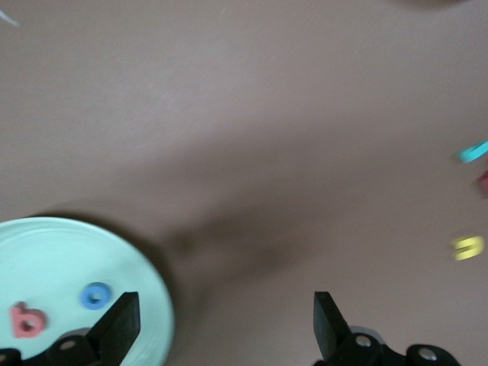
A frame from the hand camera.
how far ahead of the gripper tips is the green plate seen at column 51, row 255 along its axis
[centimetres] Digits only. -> 9.3
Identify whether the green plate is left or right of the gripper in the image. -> left
